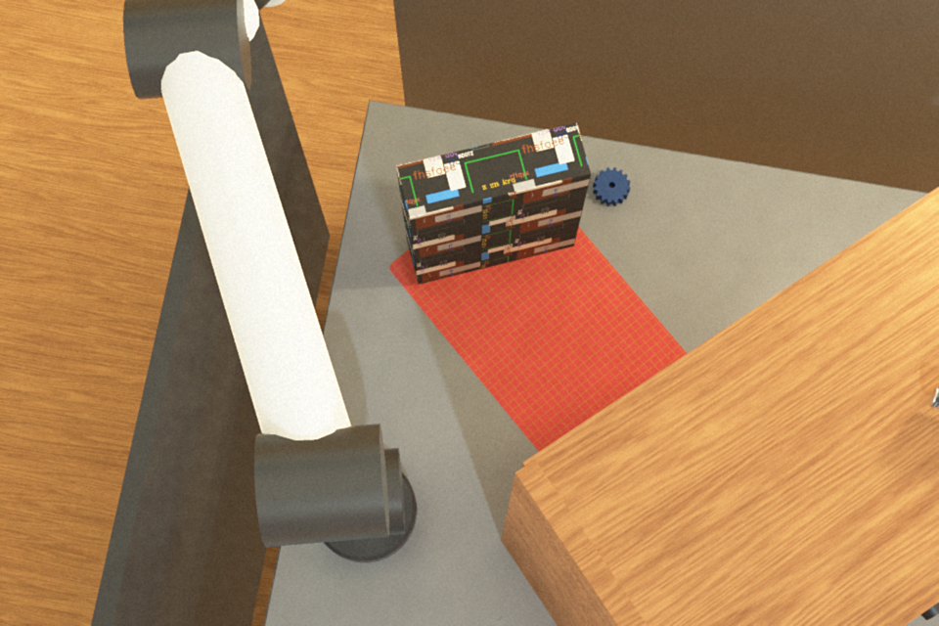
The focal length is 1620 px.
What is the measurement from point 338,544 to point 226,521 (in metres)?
0.364

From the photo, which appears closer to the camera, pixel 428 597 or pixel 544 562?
pixel 544 562

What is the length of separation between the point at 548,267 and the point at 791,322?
25.86 inches

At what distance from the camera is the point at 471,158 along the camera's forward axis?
162.1 centimetres

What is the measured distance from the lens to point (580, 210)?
5.717 ft

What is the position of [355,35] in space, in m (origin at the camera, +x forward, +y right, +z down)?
(2.701, -0.190, -0.462)

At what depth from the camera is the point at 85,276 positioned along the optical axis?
2610 mm

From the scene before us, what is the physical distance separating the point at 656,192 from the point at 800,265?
0.187 meters

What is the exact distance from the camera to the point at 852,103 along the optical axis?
2.152 meters

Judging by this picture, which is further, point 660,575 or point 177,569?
point 177,569

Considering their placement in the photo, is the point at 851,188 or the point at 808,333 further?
the point at 851,188

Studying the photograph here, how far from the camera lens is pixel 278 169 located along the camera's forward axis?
6.676 ft

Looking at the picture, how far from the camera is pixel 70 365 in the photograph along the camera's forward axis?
2578 millimetres

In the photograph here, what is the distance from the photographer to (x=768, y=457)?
1224mm

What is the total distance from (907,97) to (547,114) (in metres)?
0.542

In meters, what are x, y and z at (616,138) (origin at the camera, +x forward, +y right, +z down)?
(2.445, 0.222, -0.264)

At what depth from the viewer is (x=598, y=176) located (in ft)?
6.201
